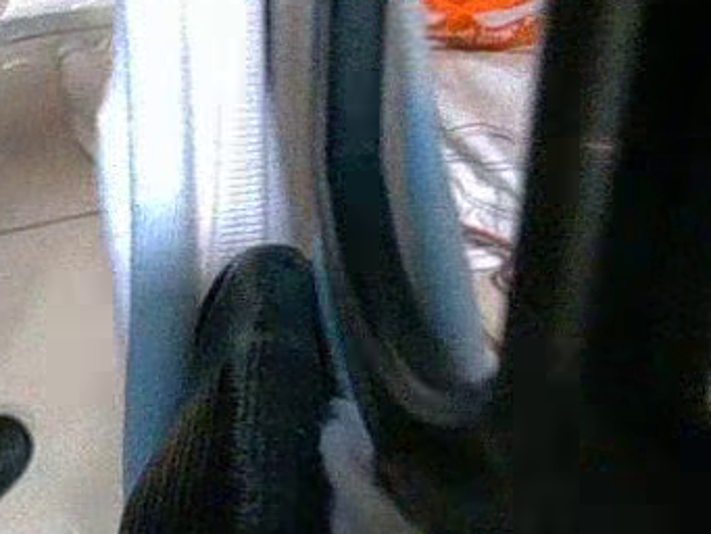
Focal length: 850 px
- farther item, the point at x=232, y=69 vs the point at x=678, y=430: the point at x=232, y=69
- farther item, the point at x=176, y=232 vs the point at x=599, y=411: the point at x=176, y=232
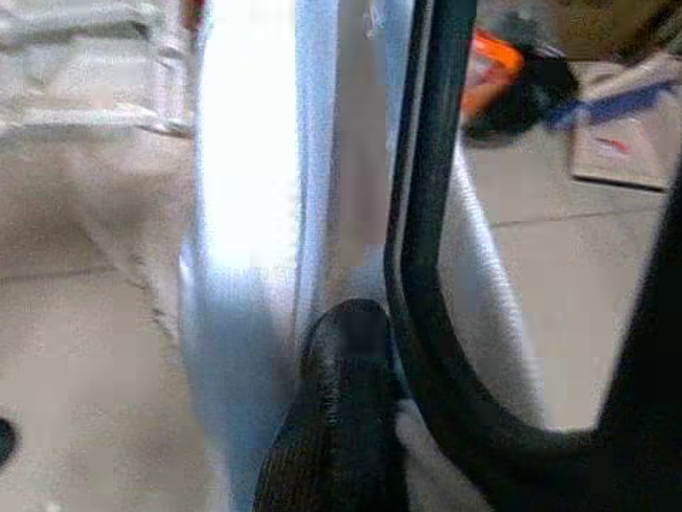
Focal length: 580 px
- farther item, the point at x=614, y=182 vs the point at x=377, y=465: the point at x=614, y=182
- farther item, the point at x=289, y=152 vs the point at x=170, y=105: the point at x=170, y=105
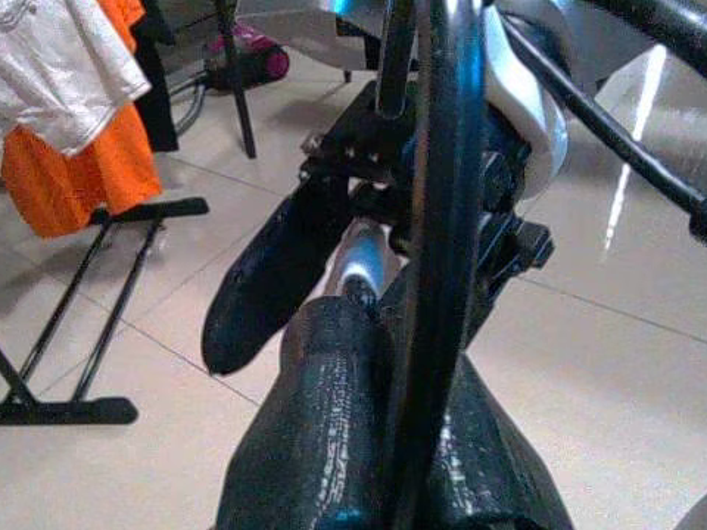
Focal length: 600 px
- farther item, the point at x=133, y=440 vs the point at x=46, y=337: the point at x=46, y=337
